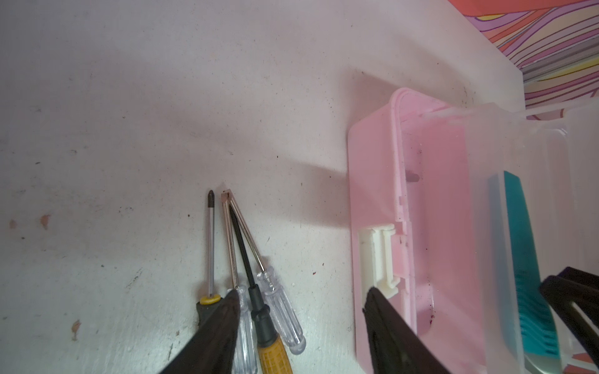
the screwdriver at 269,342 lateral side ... left
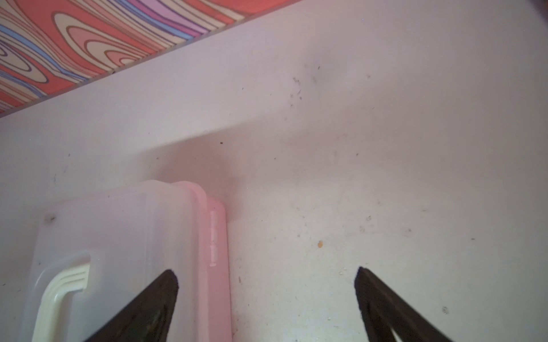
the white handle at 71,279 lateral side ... left
